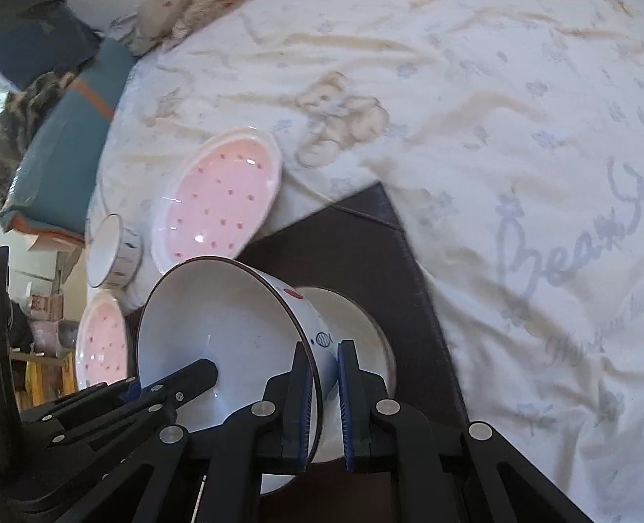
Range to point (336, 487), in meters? 0.192 meters, roughly.
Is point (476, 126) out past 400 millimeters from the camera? No.
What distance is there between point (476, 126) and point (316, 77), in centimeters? Just about 20.7 centimeters.
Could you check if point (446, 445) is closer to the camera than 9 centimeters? Yes.
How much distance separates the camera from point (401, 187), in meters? Roughly 0.238 meters from the viewpoint.
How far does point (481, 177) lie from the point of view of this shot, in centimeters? Maybe 20.1 centimeters.
